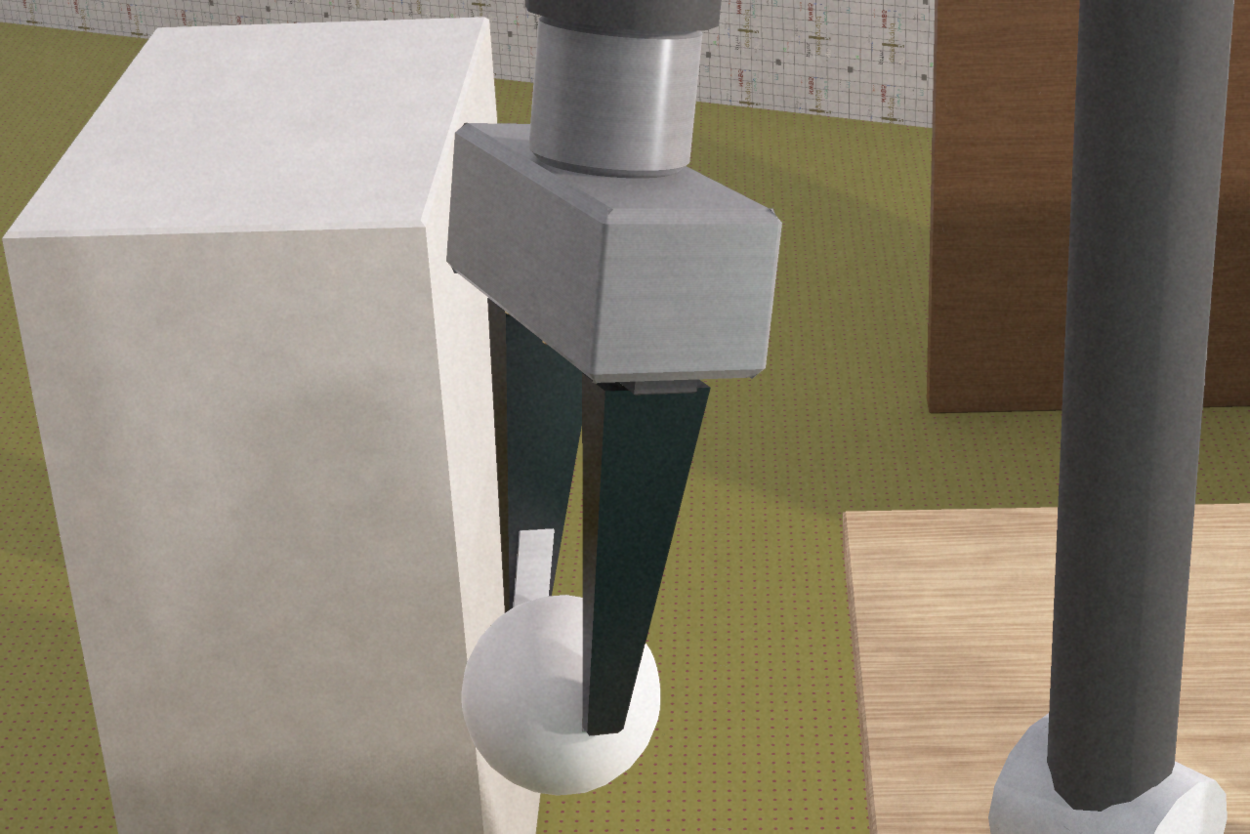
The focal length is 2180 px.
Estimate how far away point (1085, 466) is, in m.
0.936
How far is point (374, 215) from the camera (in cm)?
168.3
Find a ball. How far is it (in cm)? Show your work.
Location: (546, 702)
Edges: (478, 641), (637, 755)
Size in pixels = √((637 − 478)² + (755 − 641)²) = 196 px
True size ≈ 6.5 cm
Distance from the camera = focal length × true size / size in pixels = 2180 × 6.5 / 196 = 72.3 cm
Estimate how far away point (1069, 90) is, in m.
2.976
